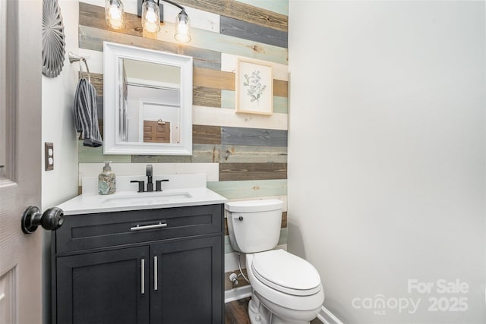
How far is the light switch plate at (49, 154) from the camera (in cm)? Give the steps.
Endpoints: (49, 142), (49, 170)
Physical span ≈ 12.8 cm
Span in pixels = 170 - 142 = 28 px
Focal length ≈ 230 px
Depth = focal length * physical span / span in pixels = 230 * 12.8 / 28 = 105.1 cm
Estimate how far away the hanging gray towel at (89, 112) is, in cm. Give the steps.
Endpoints: (81, 78), (90, 147)
Physical span ≈ 38.2 cm
Span in pixels = sqrt((90 - 81)^2 + (147 - 78)^2) = 70 px
Depth = focal length * physical span / span in pixels = 230 * 38.2 / 70 = 125.5 cm
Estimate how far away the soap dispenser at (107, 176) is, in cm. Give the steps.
Endpoints: (107, 161), (107, 195)
Physical span ≈ 20.9 cm
Span in pixels = 195 - 161 = 34 px
Depth = focal length * physical span / span in pixels = 230 * 20.9 / 34 = 141.4 cm
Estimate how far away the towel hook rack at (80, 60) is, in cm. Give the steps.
Endpoints: (68, 53), (90, 79)
Physical span ≈ 19.4 cm
Span in pixels = sqrt((90 - 68)^2 + (79 - 53)^2) = 34 px
Depth = focal length * physical span / span in pixels = 230 * 19.4 / 34 = 131.2 cm
